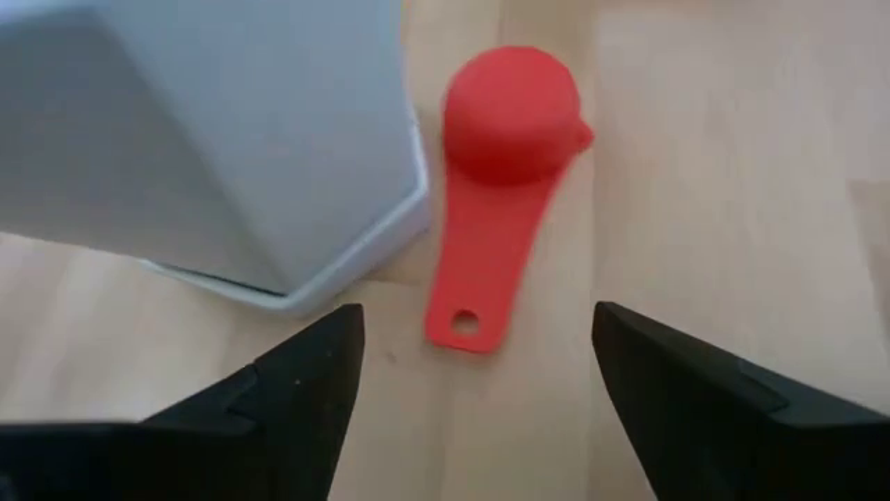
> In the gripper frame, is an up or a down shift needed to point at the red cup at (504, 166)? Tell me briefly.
Move up.
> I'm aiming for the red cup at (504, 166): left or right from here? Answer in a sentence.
Horizontally, the red cup at (504, 166) is offset from the gripper to the right.
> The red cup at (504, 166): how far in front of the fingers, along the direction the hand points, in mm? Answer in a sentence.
Ignoring sideways offset, the red cup at (504, 166) is ahead of the fingertips along the gripper's axis by 80 mm.
